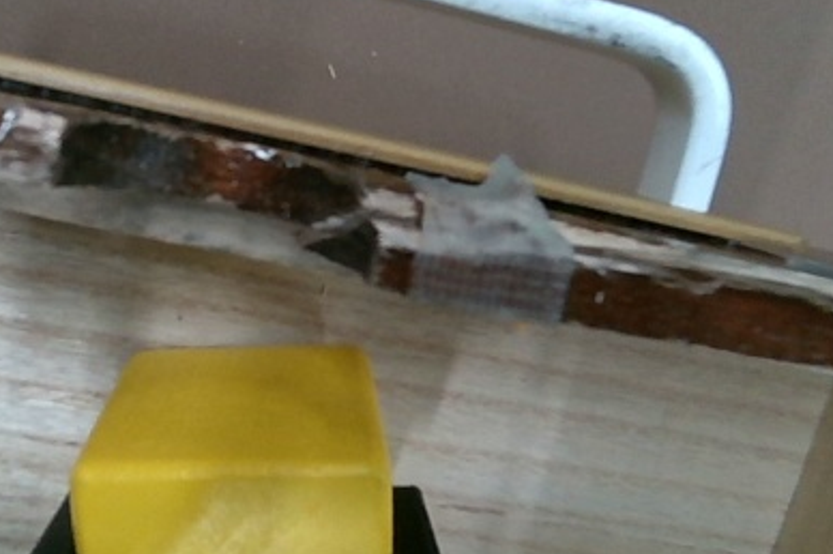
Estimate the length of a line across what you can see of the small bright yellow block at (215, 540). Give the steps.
True size ≈ 4.9 cm
Edges: (76, 542), (391, 538)
Apparent size = √((391 − 76)² + (542 − 538)²) = 315 px
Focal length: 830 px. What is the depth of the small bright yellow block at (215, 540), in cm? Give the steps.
Depth = focal length × true size ÷ apparent size = 830 × 4.9 ÷ 315 = 12.9 cm
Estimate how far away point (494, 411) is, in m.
0.181
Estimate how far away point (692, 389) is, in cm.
18.5
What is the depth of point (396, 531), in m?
0.137
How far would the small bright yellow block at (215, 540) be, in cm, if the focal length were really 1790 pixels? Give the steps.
Depth = focal length × true size ÷ apparent size = 1790 × 4.9 ÷ 315 = 27.8 cm
